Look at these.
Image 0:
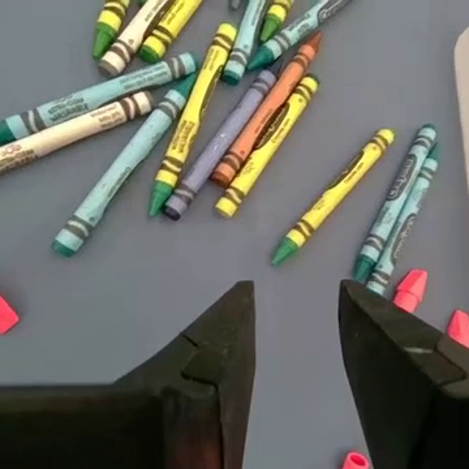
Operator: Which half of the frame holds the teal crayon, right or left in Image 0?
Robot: left
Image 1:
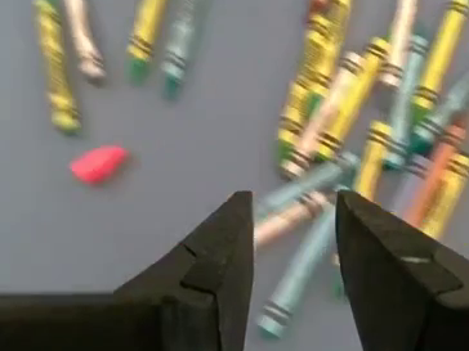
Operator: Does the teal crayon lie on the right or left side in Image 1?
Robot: right
